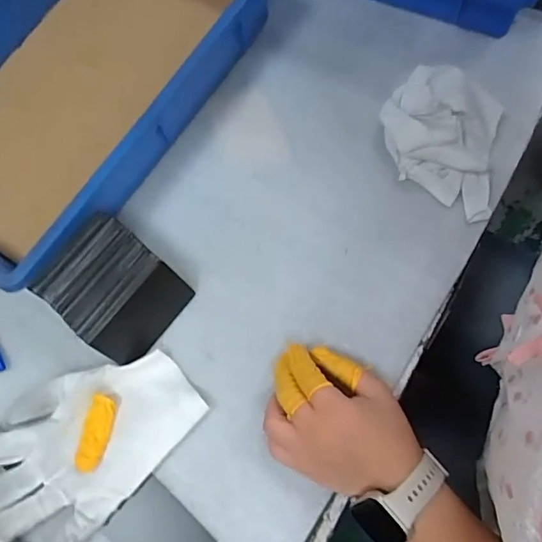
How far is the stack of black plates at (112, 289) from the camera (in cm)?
41.1
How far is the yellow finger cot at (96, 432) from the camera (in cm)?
39.1
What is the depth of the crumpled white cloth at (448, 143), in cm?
43.9
